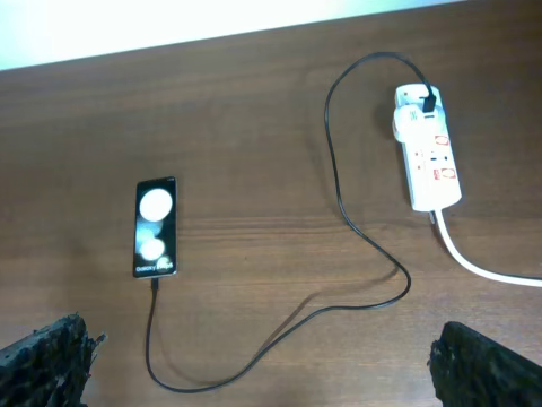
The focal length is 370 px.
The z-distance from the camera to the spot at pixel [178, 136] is 65.1 cm.
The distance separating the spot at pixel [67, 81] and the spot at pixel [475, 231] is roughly 79.9 cm.
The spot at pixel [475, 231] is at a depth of 51.6 cm.
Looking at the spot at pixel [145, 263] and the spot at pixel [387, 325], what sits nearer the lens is the spot at pixel [387, 325].
